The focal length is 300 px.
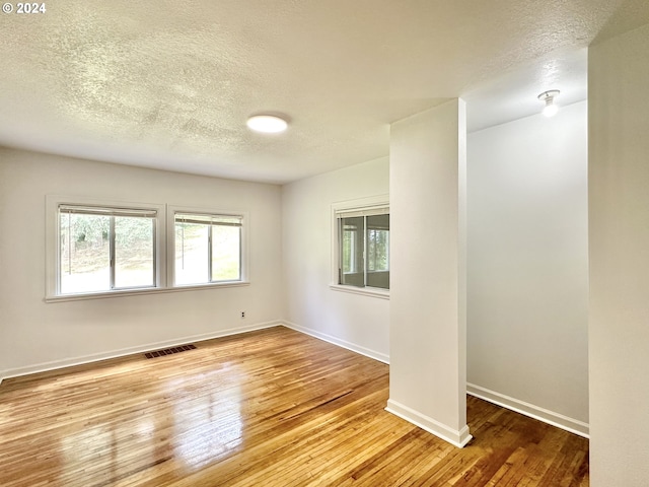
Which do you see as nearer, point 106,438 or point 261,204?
point 106,438

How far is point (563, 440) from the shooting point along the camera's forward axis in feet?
7.24

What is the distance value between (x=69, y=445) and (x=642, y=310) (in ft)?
12.1

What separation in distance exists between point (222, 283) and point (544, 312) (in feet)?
14.0

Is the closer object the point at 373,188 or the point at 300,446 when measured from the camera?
the point at 300,446

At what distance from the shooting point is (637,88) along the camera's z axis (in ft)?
4.89

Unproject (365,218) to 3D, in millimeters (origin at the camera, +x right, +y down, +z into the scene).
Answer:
(567, -343, 4090)

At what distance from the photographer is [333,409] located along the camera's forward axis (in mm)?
2662

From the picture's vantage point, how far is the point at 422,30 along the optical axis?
151cm

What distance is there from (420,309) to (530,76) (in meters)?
1.80

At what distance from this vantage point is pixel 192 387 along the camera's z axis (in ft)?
10.2

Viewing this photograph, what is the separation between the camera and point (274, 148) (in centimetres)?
344

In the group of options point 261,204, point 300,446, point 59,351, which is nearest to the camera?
point 300,446

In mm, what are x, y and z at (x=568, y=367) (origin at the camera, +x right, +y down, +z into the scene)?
(1933, 985, 2348)

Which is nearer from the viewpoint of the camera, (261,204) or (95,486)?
(95,486)

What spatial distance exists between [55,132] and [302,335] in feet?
13.1

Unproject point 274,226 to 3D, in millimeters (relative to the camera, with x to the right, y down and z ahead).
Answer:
(-935, -312, 5516)

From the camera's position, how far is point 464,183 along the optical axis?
2258mm

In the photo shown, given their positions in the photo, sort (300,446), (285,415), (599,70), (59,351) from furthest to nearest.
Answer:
(59,351) > (285,415) > (300,446) > (599,70)

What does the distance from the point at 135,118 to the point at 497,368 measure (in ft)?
13.0

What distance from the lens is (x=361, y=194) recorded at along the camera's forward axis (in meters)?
4.06

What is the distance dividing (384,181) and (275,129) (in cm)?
164

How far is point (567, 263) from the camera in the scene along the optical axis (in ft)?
7.74
